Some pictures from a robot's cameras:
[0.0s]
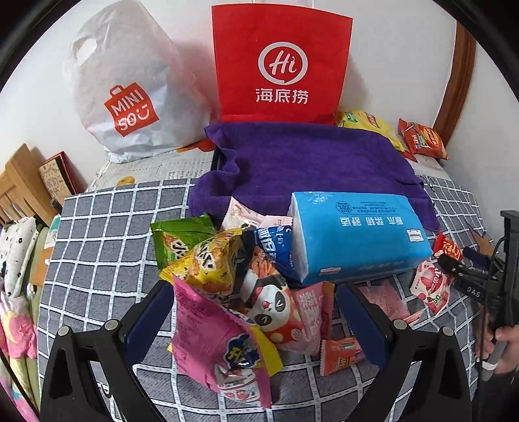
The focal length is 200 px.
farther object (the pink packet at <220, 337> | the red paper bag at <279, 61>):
the red paper bag
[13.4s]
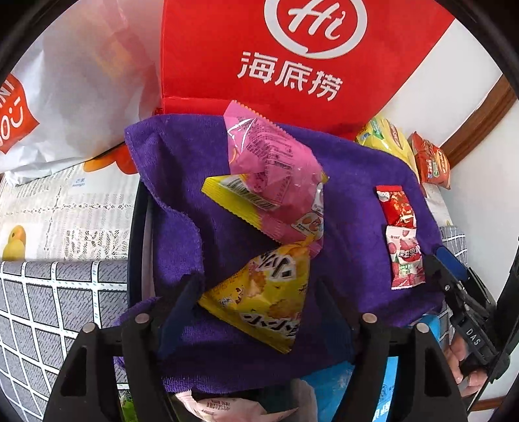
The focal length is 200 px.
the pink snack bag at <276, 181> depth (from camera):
4.6 inches
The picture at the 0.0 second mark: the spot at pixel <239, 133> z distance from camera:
13.1 inches
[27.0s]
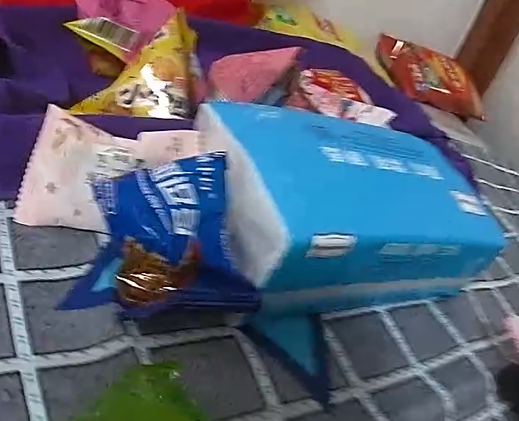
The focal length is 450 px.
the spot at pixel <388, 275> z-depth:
7.7 inches
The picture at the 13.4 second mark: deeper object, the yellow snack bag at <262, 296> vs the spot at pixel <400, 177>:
the spot at pixel <400, 177>
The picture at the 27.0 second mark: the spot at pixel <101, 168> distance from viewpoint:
6.7 inches
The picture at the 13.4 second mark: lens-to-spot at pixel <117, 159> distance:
6.3 inches
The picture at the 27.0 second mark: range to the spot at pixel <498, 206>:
16.0 inches
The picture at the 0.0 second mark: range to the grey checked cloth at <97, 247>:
8.3 inches
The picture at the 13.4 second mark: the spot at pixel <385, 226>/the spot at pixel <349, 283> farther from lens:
the spot at pixel <385, 226>
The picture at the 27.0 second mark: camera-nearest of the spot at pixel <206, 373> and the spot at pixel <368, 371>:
the spot at pixel <206, 373>
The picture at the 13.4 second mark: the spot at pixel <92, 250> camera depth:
4.5 inches
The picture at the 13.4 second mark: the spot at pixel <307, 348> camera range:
4.3 inches
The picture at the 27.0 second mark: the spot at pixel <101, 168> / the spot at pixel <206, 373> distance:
3.5 inches
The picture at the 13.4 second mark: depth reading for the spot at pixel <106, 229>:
5.0 inches
